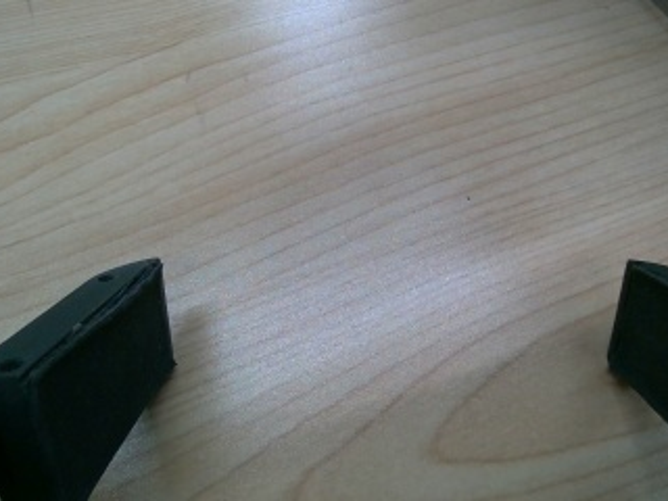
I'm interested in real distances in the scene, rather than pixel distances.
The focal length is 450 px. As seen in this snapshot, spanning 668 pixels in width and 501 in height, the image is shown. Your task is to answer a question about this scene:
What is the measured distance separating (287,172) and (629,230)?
0.086 m

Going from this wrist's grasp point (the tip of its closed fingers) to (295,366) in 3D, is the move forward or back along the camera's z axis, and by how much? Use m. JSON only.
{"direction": "back", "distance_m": 0.017}

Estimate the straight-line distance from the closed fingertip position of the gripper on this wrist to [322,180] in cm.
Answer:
3.0

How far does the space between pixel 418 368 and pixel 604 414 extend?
0.038m

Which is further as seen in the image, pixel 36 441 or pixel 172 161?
pixel 172 161

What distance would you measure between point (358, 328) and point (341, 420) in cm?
1.9

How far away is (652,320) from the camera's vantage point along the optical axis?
2.71 inches

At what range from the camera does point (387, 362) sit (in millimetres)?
96

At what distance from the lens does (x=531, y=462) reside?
0.086m

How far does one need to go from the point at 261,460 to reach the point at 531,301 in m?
0.066

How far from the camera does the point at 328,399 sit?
0.305 ft

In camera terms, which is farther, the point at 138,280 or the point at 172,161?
the point at 172,161

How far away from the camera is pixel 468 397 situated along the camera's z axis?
9.2 centimetres

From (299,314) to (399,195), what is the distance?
0.039 meters

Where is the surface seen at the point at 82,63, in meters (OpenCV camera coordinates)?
(-0.075, -0.056, 0.137)

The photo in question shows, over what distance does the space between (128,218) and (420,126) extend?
0.260ft

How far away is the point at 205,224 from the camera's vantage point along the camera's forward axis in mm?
111

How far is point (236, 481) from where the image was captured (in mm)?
87

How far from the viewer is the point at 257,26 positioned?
14.2 cm

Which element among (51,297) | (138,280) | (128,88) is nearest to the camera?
(138,280)

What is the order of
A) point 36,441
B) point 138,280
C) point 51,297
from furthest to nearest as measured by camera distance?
1. point 51,297
2. point 138,280
3. point 36,441

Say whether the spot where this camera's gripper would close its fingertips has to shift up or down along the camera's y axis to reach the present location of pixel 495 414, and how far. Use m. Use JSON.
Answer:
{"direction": "down", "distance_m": 0.026}

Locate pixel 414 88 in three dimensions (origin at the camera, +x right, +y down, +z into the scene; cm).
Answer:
(2.3, -4.6, 12.9)

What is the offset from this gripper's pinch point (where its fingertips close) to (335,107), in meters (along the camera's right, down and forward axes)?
(-0.013, -0.048, 0.014)

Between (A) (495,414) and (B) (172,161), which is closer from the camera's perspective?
(A) (495,414)

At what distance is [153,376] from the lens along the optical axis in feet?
0.272

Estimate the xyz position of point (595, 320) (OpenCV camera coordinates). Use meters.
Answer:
(0.058, 0.016, 0.098)
